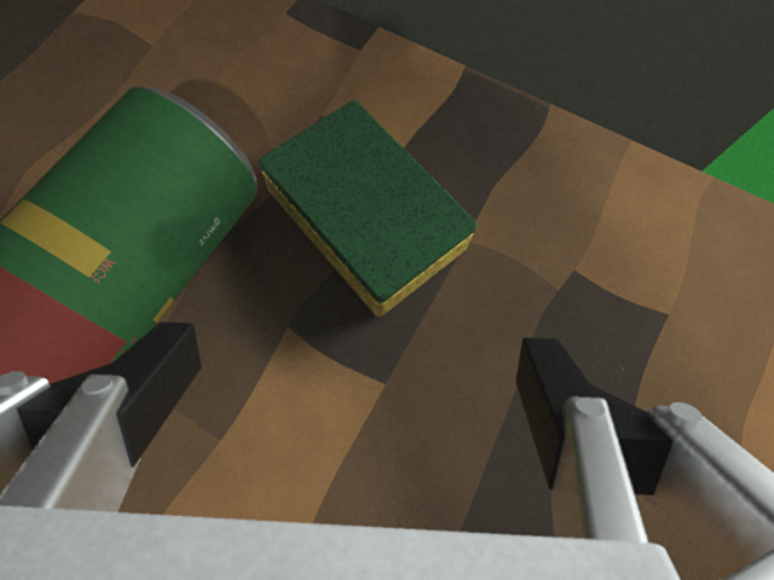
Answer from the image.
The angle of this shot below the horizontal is 70 deg.
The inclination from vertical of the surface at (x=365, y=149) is 90 deg.
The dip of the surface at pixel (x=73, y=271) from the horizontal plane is 31 deg.
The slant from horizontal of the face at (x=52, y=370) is 56 deg.
